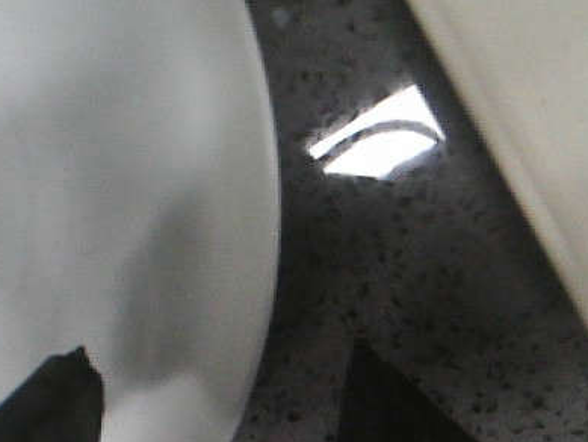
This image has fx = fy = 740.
Query: What is the depth value of the surface at (6, 200)? I need it in m. Roughly is fine.
Result: 0.12m.
Query: So how far is the surface at (363, 247) from the surface at (233, 342)? I need it in m. Roughly is fine.
Result: 0.03m.
Query: Let me know the depth of the surface at (130, 117). I need it in m. Roughly is fine.
Result: 0.12m.
Query: Is the surface at (225, 273) in excess of 0.27m from the lens?
Result: No.
